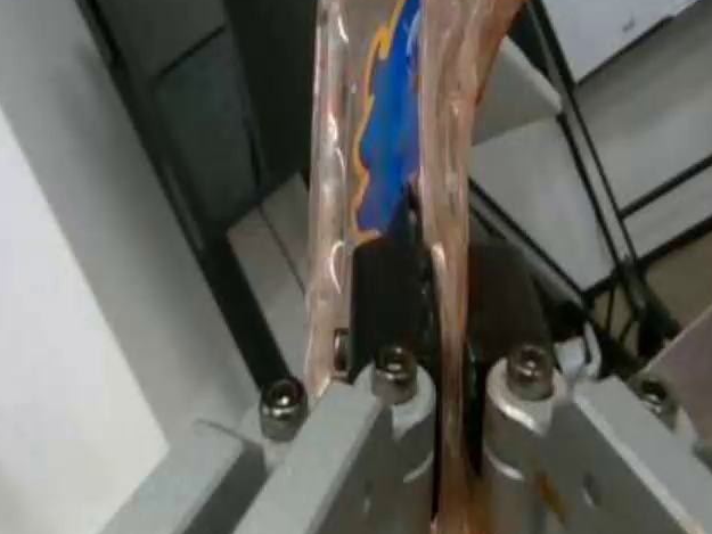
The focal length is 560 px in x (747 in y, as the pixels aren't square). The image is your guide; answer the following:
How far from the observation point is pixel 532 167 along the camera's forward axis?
2728 millimetres

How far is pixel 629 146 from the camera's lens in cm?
263.8

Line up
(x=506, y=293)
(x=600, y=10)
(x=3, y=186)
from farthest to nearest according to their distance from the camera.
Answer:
(x=600, y=10) > (x=3, y=186) > (x=506, y=293)

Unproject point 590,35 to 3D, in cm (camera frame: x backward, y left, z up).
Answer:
(-237.2, -103.4, 76.4)

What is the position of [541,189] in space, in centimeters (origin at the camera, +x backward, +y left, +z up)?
(-275.0, -93.4, 29.2)

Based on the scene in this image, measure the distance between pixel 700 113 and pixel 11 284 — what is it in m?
2.81

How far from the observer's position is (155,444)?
2.504 feet

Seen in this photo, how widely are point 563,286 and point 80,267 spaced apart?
2527 mm

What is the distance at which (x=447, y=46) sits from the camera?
0.12m

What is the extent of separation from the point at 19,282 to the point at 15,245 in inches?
1.56

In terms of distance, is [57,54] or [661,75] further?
[661,75]

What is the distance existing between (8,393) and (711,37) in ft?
9.34

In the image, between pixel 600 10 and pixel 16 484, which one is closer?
pixel 16 484

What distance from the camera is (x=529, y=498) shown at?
0.10 meters

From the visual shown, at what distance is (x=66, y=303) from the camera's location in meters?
0.73

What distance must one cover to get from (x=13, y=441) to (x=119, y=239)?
0.863 feet

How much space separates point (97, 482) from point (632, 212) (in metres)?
2.62

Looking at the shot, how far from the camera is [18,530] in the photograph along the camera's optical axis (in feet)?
2.78

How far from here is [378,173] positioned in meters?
0.14

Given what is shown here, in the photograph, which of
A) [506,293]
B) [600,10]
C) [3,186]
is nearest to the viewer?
[506,293]

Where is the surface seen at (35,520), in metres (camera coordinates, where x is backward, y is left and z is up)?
(-0.835, 0.464, -0.276)

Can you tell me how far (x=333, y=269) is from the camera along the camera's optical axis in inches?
5.69

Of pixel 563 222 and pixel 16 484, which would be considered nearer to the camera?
pixel 16 484
